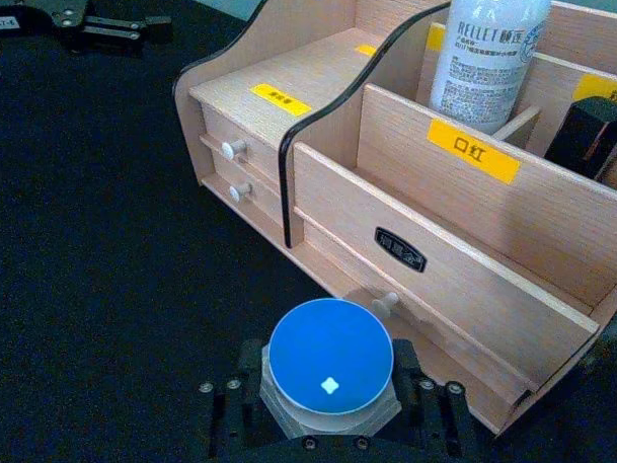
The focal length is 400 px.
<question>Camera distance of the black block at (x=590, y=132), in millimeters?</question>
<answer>179 mm</answer>
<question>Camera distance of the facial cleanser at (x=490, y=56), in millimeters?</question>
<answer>186 mm</answer>
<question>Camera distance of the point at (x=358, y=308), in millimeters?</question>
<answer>185 mm</answer>
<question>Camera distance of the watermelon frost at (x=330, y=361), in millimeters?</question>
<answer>168 mm</answer>
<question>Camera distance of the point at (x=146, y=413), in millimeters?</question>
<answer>209 mm</answer>
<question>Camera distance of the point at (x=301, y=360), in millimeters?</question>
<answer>168 mm</answer>
